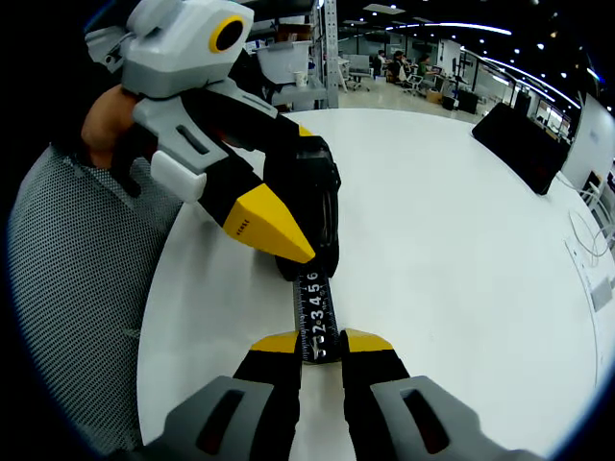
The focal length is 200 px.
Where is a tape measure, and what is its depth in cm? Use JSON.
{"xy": [317, 322], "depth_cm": 11.7}
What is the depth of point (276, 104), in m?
0.785
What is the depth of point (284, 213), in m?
0.100
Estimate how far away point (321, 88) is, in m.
0.774
